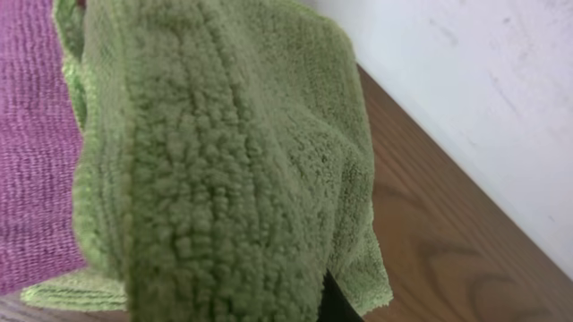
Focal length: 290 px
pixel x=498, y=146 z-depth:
31 cm
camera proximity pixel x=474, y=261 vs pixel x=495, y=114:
Pixel x=495, y=114
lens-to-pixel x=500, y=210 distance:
35 cm
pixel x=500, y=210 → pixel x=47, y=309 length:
43 cm
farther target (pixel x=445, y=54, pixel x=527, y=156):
Pixel x=527, y=156
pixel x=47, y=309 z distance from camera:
14 cm
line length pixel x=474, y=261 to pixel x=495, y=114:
16 cm
